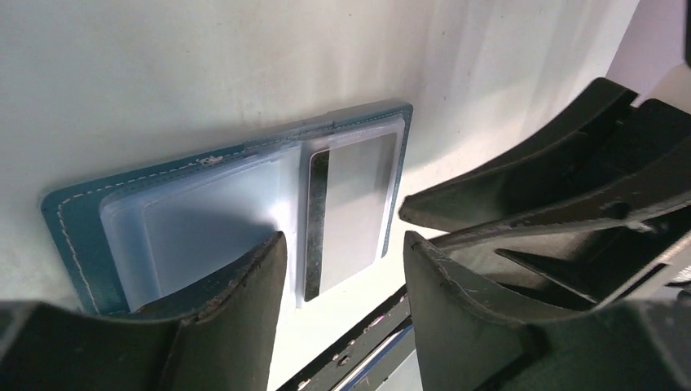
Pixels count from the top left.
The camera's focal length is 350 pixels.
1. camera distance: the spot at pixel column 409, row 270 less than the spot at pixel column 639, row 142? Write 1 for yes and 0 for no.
1
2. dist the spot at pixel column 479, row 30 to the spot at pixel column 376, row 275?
The straight-line distance between the spot at pixel column 479, row 30 and the spot at pixel column 376, row 275 is 17.4 centimetres.
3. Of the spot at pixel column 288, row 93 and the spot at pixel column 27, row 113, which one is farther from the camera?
Between the spot at pixel column 27, row 113 and the spot at pixel column 288, row 93, the greater distance from the camera belongs to the spot at pixel column 288, row 93.
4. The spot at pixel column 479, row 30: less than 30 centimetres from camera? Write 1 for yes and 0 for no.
1
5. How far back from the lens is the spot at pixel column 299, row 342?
The spot at pixel column 299, row 342 has a depth from the camera of 21.7 centimetres.
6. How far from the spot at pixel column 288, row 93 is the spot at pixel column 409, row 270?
As the crow flies, the spot at pixel column 409, row 270 to the spot at pixel column 288, row 93 is 7.9 centimetres.
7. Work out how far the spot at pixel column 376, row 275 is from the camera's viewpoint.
From the viewpoint of this photo, the spot at pixel column 376, row 275 is 25.5 centimetres away.
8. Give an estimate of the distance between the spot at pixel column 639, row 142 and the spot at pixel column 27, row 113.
Going straight from the spot at pixel column 639, row 142 to the spot at pixel column 27, row 113 covers 22.2 centimetres.
